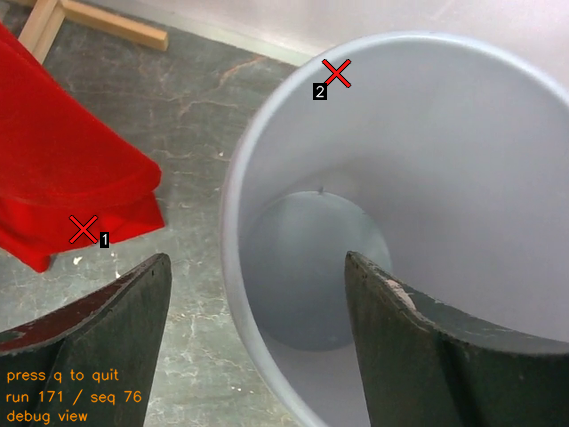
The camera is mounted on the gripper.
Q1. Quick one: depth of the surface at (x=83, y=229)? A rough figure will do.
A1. roughly 396 millimeters

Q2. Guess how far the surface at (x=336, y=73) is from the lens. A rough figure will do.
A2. roughly 222 millimeters

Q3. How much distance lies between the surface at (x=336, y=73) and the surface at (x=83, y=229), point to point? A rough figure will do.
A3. roughly 316 millimeters

